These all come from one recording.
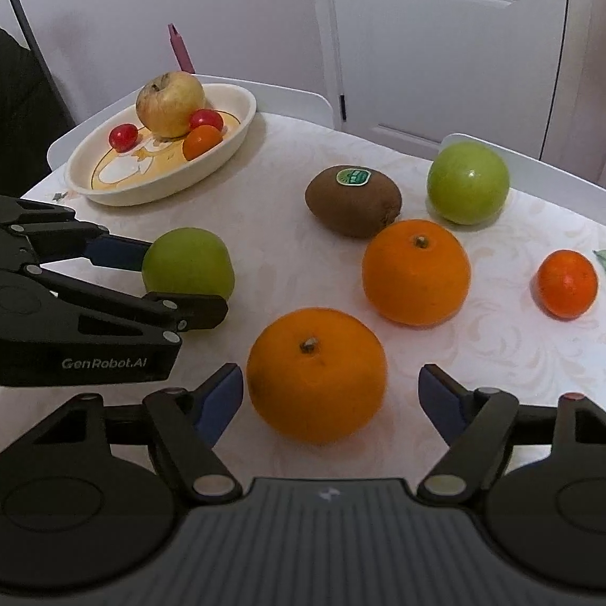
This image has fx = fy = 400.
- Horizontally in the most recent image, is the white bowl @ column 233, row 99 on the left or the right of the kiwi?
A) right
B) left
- B)
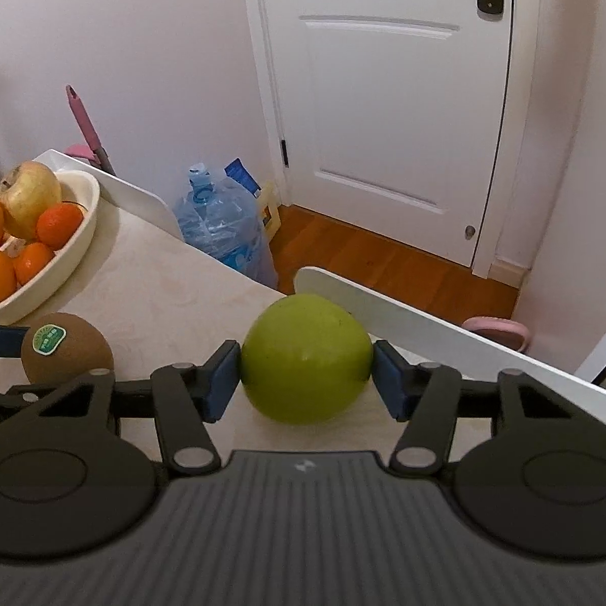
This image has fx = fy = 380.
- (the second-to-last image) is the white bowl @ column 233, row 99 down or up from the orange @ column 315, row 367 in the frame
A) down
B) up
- B)
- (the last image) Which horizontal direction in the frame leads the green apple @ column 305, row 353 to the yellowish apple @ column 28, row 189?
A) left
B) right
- A)
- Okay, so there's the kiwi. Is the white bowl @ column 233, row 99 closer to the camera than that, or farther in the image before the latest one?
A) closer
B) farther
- B)
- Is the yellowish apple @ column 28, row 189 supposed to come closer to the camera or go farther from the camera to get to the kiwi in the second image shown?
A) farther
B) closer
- B)
